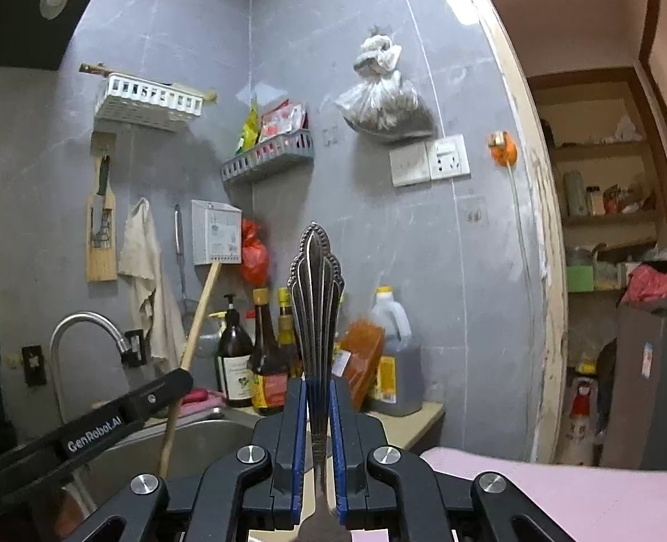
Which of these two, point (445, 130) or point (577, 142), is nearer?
point (445, 130)

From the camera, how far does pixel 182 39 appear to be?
2.646ft

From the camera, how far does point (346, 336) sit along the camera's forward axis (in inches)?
28.16

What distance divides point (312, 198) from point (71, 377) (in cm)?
71.2

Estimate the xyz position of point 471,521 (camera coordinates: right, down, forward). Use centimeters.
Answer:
(3.3, 5.7, 5.9)

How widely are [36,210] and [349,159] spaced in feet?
2.36

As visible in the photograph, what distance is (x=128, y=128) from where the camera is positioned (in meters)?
0.68

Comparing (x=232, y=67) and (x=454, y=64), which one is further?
(x=232, y=67)

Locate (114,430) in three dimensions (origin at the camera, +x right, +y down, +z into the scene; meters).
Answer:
(-0.093, 0.066, 0.113)

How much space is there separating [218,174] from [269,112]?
0.737 ft

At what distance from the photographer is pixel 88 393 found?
559mm

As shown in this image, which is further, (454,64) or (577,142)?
(577,142)

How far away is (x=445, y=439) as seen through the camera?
655mm

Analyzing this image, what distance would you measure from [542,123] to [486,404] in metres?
1.70

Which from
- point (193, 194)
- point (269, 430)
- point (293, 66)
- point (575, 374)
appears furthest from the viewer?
point (575, 374)

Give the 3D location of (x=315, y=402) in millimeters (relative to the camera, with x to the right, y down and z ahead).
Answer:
(-6, 45, 112)

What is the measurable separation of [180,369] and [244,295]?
0.72 m

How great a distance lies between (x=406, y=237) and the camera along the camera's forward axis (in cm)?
71.8

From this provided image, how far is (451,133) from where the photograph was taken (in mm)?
650

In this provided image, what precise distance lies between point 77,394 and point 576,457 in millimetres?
1871

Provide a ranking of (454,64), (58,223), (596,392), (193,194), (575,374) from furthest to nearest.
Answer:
(575,374), (596,392), (193,194), (454,64), (58,223)

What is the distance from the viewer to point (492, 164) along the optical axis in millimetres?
606

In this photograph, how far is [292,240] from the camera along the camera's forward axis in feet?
2.98
